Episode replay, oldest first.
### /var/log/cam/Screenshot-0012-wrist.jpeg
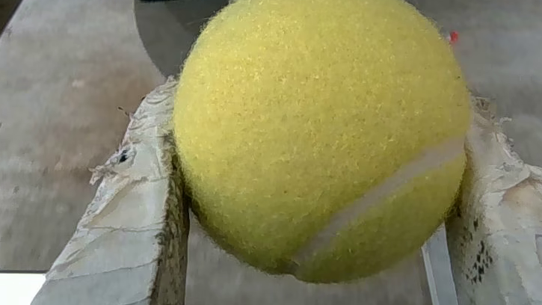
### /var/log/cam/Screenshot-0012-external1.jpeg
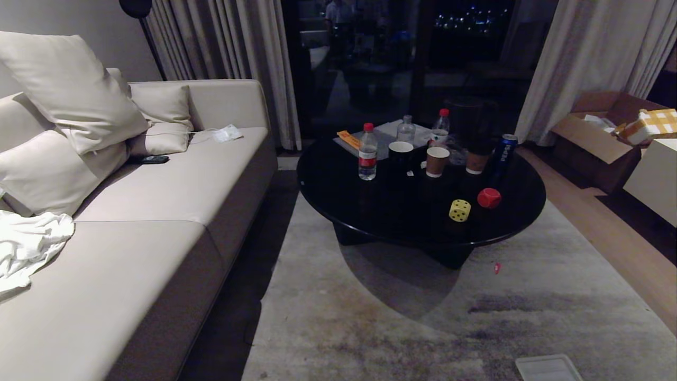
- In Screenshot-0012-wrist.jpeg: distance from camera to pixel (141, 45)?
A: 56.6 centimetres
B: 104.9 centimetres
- B
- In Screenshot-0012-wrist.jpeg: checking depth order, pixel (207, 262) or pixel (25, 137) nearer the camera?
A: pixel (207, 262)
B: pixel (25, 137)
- A
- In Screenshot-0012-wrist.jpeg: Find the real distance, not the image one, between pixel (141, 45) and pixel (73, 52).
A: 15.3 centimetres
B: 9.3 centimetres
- A
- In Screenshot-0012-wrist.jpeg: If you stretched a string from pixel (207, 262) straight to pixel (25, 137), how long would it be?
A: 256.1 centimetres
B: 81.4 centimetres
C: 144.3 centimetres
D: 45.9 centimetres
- D
